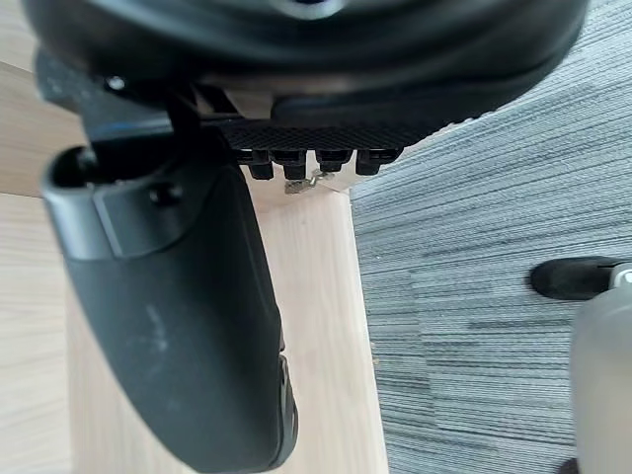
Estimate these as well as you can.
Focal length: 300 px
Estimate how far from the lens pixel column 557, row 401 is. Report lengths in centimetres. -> About 48.2 centimetres
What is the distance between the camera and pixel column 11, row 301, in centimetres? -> About 45.9 centimetres
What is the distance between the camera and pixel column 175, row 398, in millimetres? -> About 66 millimetres
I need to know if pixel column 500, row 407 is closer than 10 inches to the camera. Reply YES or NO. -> NO
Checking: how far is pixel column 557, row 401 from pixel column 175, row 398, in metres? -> About 0.633 metres
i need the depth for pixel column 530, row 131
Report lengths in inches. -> About 20.6 inches
